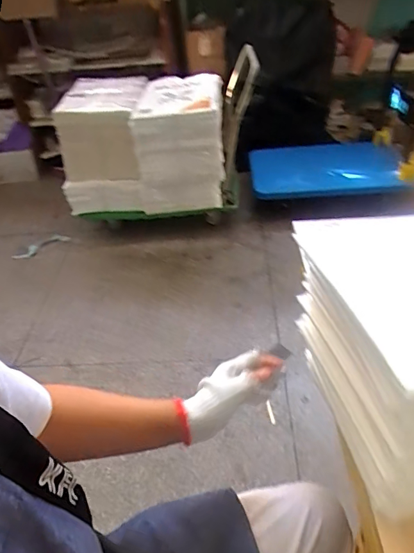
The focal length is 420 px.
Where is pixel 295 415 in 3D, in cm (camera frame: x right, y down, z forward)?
(30.1, 47.0, 142.2)

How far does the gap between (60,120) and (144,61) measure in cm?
57.7

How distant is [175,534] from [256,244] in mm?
1587

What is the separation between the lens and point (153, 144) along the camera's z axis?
1678mm

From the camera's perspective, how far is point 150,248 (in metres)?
2.086

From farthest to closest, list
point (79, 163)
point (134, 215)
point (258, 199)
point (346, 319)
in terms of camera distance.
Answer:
point (258, 199) > point (134, 215) > point (79, 163) > point (346, 319)

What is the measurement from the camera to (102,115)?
1624mm

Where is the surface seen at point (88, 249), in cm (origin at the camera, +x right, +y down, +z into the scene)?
(-58.8, -13.5, 208.9)

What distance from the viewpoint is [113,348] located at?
1.641 metres

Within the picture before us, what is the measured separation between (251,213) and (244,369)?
1.668m

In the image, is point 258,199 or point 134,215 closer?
point 134,215

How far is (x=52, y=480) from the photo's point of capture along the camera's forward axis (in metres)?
0.274

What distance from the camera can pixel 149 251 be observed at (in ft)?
6.858

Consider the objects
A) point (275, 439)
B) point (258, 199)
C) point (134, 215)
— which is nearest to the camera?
point (275, 439)

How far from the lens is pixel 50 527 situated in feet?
0.830

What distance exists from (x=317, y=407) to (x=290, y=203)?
1.099 meters

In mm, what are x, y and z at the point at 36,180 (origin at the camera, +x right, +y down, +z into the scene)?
(-931, -522, 2290)

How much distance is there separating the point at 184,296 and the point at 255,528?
4.533 ft

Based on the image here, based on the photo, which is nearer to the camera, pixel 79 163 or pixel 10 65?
pixel 79 163

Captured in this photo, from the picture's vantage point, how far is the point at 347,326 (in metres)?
0.346

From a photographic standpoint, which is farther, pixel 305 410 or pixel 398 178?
pixel 398 178

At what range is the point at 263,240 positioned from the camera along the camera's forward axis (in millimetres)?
2041

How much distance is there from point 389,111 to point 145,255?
1.366m
